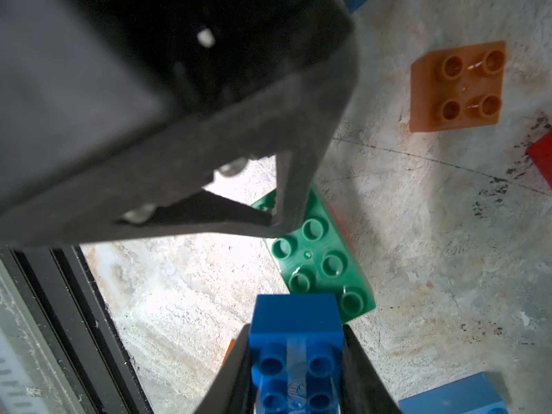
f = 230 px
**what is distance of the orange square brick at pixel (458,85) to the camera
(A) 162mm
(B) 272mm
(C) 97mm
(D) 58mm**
(C) 97mm

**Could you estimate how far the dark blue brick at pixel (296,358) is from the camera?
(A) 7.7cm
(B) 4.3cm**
(A) 7.7cm

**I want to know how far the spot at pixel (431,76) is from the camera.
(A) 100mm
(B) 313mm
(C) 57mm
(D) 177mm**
(A) 100mm

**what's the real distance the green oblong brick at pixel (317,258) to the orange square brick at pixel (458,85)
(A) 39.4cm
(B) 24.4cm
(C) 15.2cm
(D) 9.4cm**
(D) 9.4cm

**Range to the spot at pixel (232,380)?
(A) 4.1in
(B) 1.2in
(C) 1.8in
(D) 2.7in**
(D) 2.7in

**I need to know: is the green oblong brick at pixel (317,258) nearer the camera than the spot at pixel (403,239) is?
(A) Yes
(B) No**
(A) Yes

